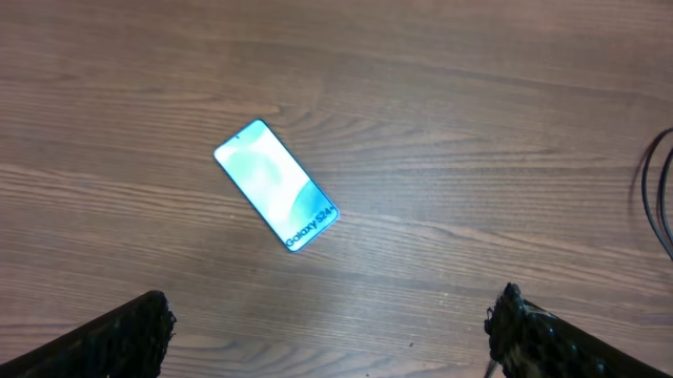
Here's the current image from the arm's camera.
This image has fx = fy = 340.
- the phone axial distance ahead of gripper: 28.5 centimetres.
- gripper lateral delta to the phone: 5.3 centimetres left.
